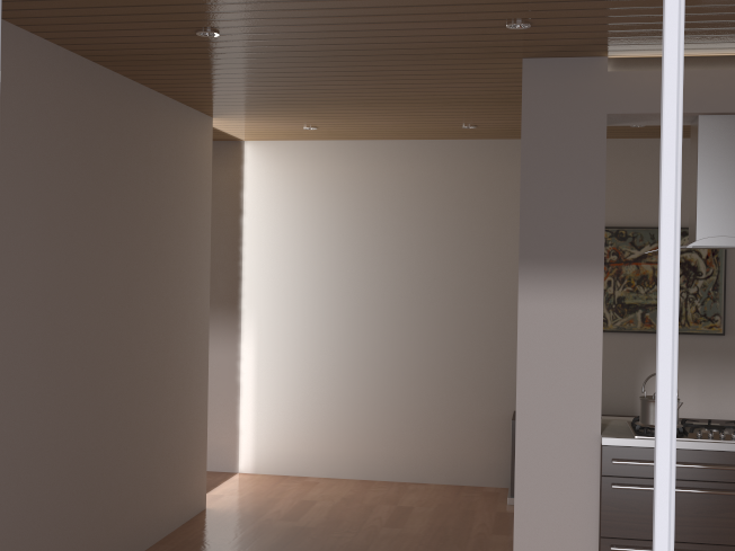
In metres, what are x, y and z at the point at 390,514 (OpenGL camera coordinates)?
(0.16, -1.63, -6.84)

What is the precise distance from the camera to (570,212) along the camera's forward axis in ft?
15.7

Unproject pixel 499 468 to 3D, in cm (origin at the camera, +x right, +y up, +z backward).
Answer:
(103, -149, -776)

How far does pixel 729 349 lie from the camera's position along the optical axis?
294 inches

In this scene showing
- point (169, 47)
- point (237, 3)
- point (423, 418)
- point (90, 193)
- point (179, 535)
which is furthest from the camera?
point (423, 418)

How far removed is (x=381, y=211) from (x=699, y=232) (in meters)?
3.50

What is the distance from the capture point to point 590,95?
4758mm

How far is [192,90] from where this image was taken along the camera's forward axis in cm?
585

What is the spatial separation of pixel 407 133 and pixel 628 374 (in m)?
2.47

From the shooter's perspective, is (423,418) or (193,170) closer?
(193,170)

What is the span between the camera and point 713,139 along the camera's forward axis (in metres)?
4.73

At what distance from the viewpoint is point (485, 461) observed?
306 inches

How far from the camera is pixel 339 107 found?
251 inches

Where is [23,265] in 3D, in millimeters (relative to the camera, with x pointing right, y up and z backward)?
(-1527, 45, -4424)

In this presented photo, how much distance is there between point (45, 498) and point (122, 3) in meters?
2.30

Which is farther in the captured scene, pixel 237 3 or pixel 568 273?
pixel 568 273

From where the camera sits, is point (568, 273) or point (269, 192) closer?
point (568, 273)

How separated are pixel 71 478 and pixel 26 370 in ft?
2.41

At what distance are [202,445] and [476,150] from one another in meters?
3.06

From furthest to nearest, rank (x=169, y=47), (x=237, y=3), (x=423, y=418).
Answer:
(x=423, y=418) > (x=169, y=47) > (x=237, y=3)

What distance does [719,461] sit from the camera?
15.0ft

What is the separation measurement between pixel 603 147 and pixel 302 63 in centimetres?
154

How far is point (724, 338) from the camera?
746cm
